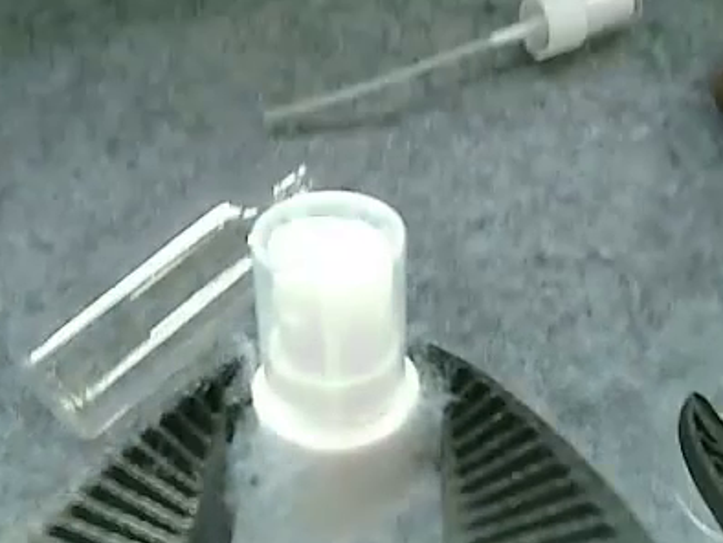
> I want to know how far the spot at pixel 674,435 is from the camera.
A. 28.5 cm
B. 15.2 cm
A
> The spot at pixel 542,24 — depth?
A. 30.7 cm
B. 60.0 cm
A
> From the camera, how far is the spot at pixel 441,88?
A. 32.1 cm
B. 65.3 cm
A
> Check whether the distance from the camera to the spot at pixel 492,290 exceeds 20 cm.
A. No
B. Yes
B
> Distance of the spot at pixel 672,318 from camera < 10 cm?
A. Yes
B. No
B
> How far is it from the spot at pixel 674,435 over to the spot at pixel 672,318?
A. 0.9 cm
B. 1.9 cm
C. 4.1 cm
C
